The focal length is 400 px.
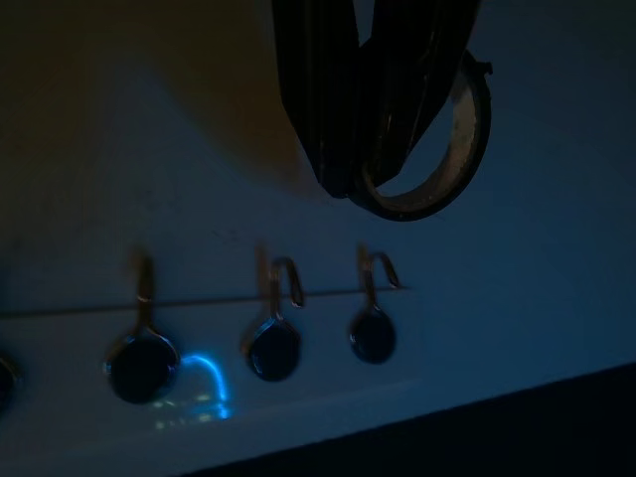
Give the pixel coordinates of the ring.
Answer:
(429, 160)

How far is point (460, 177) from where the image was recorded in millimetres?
98

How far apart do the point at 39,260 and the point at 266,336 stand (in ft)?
0.24

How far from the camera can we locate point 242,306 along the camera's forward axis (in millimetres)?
134

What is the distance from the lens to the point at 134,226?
121mm

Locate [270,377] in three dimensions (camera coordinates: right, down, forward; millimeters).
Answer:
(-17, 46, 136)

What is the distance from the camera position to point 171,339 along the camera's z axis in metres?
0.12

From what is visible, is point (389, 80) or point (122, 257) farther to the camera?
point (122, 257)

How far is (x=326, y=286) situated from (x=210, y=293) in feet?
0.14

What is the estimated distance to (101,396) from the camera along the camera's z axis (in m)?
0.12

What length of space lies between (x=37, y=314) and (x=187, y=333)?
1.64 inches

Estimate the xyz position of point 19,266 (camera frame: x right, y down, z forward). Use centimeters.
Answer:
(-8.4, 0.6, 10.9)

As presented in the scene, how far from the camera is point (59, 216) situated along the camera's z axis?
0.11 m

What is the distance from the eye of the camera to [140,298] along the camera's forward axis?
0.397ft

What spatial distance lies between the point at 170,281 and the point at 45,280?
1.33 inches

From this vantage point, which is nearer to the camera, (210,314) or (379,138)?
(379,138)

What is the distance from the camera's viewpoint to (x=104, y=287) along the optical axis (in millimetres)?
118
